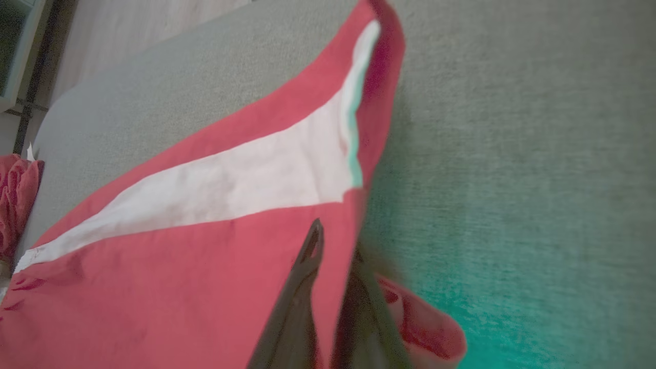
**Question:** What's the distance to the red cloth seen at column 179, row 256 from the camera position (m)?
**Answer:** 0.138

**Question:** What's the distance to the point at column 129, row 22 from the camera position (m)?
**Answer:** 1.064

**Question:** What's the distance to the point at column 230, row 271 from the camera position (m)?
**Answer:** 0.124

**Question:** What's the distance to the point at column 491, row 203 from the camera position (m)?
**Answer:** 0.092

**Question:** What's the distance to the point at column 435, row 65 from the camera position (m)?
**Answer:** 0.110

